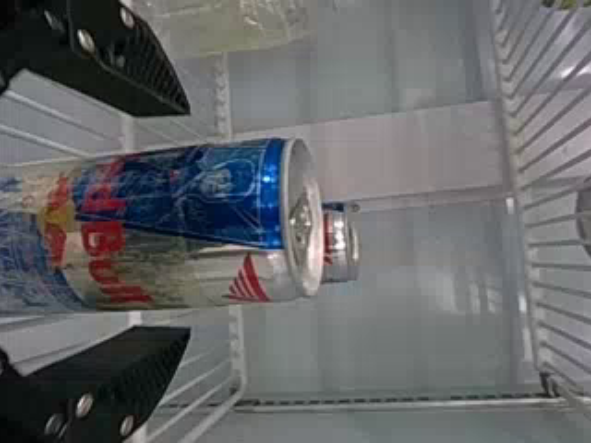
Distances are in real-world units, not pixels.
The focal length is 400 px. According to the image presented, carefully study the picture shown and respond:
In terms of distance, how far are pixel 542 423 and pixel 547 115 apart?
26.5cm

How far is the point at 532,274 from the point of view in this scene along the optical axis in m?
0.332

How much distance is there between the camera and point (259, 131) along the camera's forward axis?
0.430m

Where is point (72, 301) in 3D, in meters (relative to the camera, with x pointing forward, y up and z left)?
(0.129, -0.025, 0.068)

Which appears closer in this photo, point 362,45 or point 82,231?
point 82,231

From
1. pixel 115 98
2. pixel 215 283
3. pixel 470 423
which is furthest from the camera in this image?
pixel 470 423

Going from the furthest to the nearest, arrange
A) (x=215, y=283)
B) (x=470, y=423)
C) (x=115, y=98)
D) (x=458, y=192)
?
(x=458, y=192)
(x=470, y=423)
(x=115, y=98)
(x=215, y=283)

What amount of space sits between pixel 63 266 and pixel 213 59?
368 mm

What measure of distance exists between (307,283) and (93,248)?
0.061 m

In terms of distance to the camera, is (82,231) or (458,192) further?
(458,192)

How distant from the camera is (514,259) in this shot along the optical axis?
1.225 ft

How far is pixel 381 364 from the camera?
39.4 centimetres

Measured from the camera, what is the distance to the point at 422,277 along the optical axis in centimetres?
39.2

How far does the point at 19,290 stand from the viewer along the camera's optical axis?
0.129 meters

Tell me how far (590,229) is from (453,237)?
159mm

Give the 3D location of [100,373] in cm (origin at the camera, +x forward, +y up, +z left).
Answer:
(12.5, -4.6, 5.8)

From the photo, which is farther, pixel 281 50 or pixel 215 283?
pixel 281 50

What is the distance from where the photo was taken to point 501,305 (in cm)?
37.2

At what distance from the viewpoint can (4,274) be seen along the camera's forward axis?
12.6 centimetres

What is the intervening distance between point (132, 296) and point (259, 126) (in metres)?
0.344

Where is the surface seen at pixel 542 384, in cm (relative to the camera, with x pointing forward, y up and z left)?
(32.2, -14.0, -21.0)

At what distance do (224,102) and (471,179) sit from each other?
264 mm

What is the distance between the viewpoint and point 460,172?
14.69 inches
